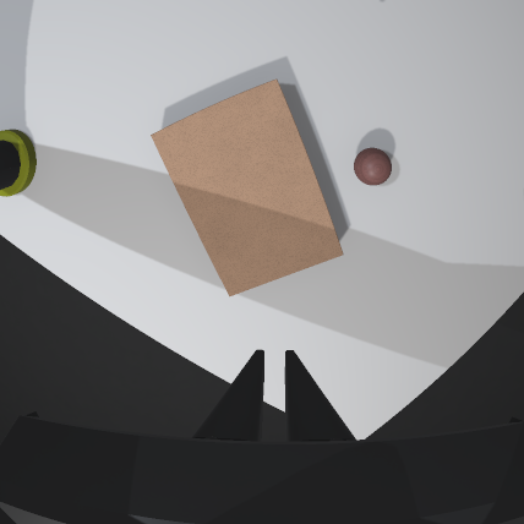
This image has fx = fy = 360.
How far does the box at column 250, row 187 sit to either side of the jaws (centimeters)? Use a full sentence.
The lateral move that lines the hand up with the box is 2.7 cm left.
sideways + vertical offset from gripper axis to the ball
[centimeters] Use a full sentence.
The sideways and vertical offset from the gripper's axis to the ball is 10.1 cm right and 5.7 cm up.
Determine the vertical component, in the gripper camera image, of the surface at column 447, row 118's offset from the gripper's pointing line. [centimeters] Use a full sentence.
In end-effector coordinates, the vertical delta from the gripper's pointing axis to the surface at column 447, row 118 is 12.2 cm up.
